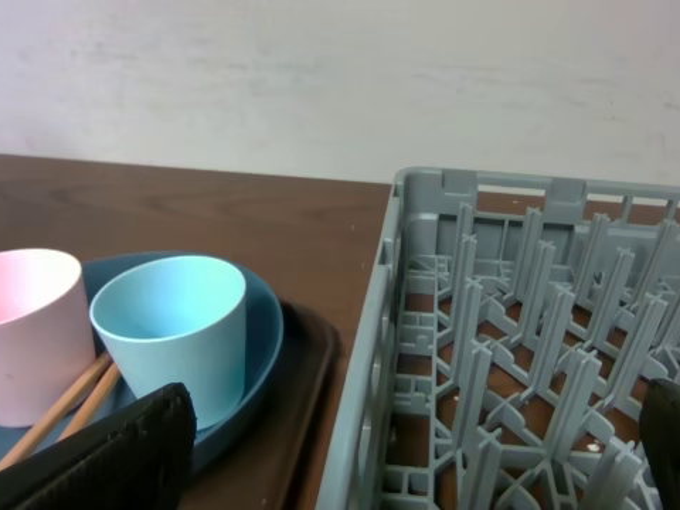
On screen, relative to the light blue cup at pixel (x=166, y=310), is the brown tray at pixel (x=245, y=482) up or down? down
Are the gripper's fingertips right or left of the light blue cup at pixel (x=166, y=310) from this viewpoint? right
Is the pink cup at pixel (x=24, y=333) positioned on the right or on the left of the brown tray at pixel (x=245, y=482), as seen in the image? left
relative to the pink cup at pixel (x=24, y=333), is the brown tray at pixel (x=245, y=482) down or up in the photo down
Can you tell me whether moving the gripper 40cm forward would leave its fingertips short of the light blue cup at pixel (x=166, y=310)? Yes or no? no
